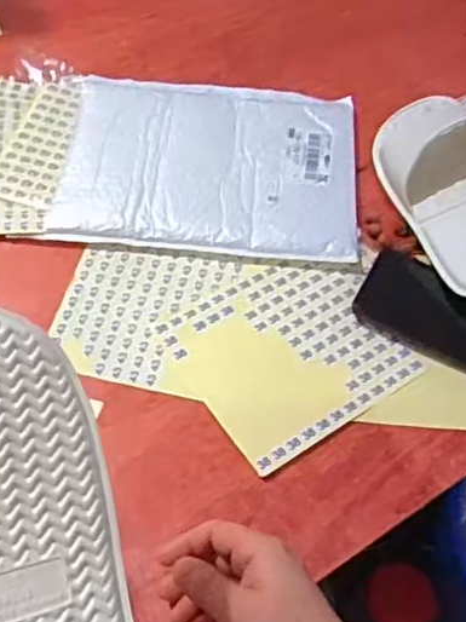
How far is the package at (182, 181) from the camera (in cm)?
66.0
